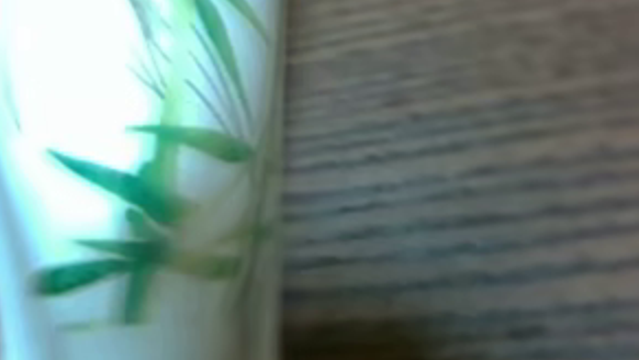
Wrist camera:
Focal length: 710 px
Q1. Guess how far pixel (536, 25) is from the lens. Tell me briefly.
A1. Around 4.9 inches.

Q2. In terms of distance to the camera, which is greater: pixel (622, 244) or pixel (77, 42)? Answer in a sentence.
A2. Pixel (622, 244) is more distant.

Q3. distance camera pixel (323, 117)
Tell me briefly.
A3. Close to 4.8 inches.

Q4. What's the camera's distance to pixel (464, 308)? Tell me briefly.
A4. Approximately 4.5 inches.

Q5. Tell me how far into the scene pixel (451, 5) sits, measured from the camera. Answer in a sentence.
A5. Its depth is about 5.0 inches.

Q6. Camera-to-pixel (411, 75) range? Tell me briefly.
A6. 4.8 inches, roughly.

Q7. Estimate the true distance between pixel (77, 42) and pixel (464, 308). Tell me briefly.
A7. Roughly 2.7 inches.

